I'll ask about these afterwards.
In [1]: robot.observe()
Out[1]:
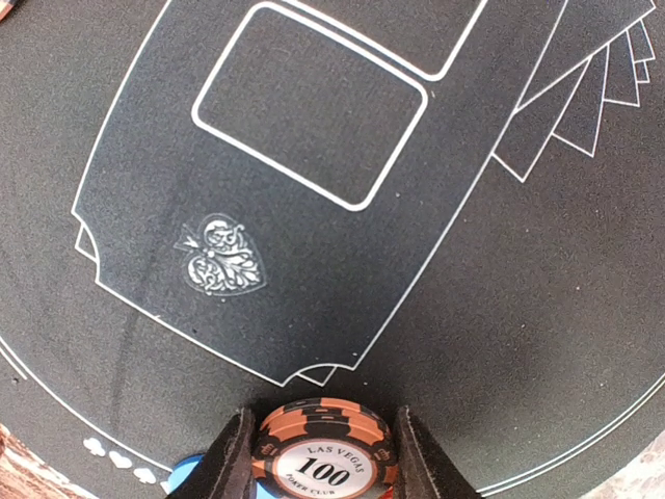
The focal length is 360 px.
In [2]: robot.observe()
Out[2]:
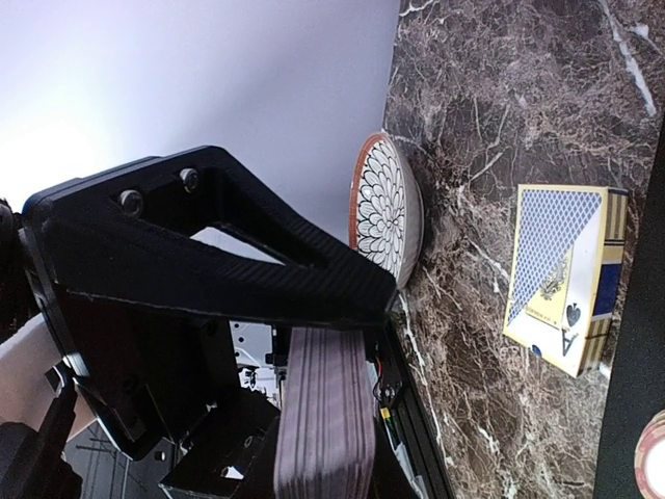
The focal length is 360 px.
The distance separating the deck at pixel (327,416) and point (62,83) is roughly 58 centimeters.
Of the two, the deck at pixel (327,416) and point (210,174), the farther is point (210,174).
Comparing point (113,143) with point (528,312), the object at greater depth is point (113,143).
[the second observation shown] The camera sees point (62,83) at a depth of 39 centimeters.
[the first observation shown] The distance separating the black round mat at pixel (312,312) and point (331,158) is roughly 4 centimeters.
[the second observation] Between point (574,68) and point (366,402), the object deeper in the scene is point (574,68).
